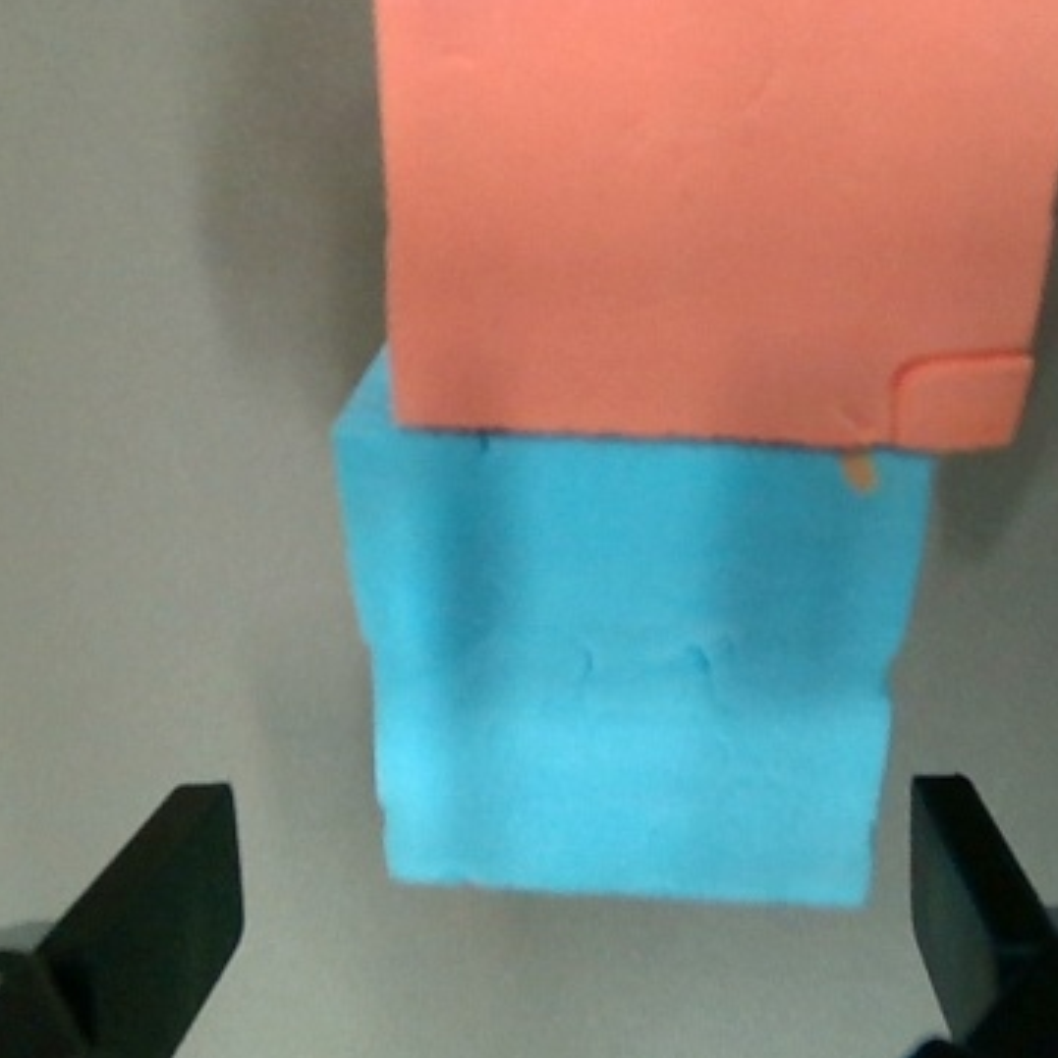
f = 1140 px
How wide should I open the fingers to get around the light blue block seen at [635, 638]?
approximately 57 mm
